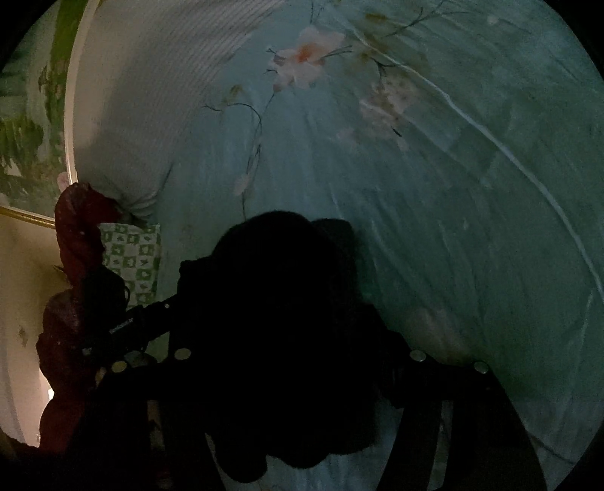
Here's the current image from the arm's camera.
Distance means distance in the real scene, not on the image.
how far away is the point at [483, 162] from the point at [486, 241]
34 mm
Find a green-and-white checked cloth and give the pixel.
[132, 257]
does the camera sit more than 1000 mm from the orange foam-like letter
no orange foam-like letter in this image
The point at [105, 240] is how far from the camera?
484 mm
